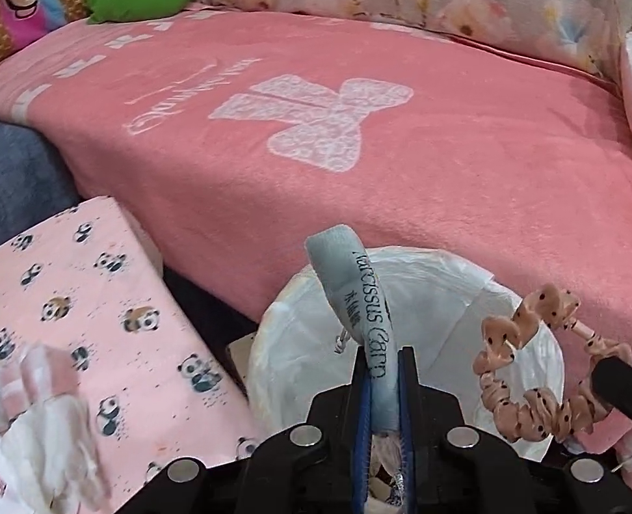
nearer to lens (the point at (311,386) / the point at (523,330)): The point at (523,330).
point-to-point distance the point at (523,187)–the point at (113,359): 0.452 meters.
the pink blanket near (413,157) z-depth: 0.437 meters.
